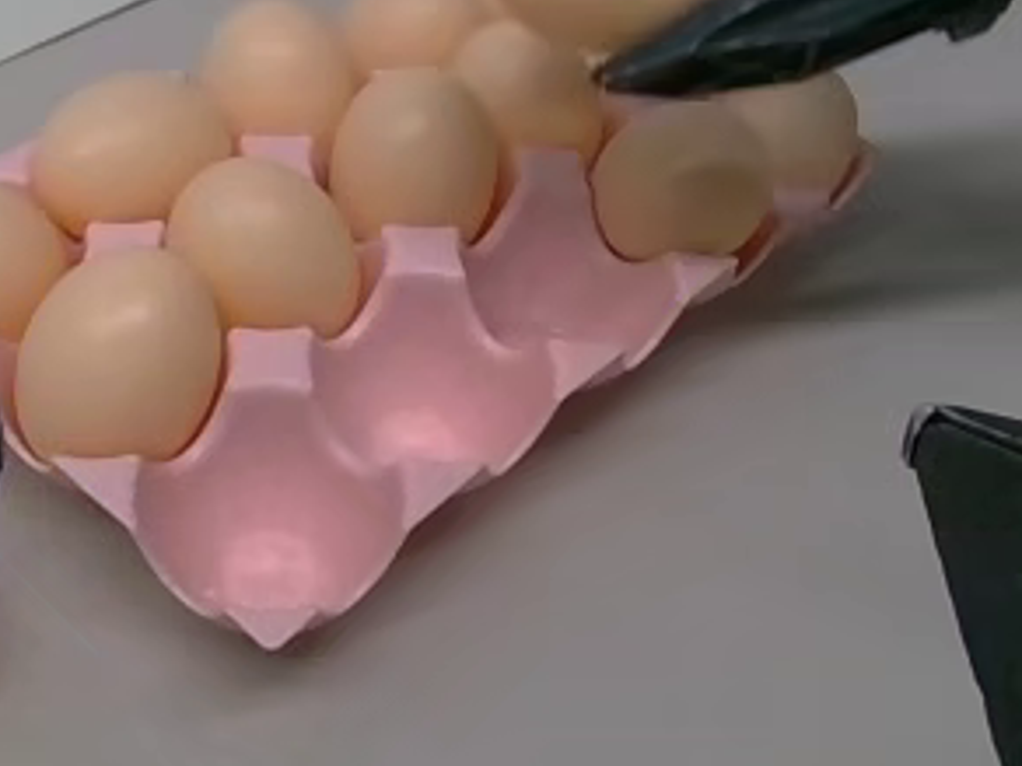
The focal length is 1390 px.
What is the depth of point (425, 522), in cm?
28.5
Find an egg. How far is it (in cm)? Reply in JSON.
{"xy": [120, 362], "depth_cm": 25.6}
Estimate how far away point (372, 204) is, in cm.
30.4
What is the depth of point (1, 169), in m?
0.306
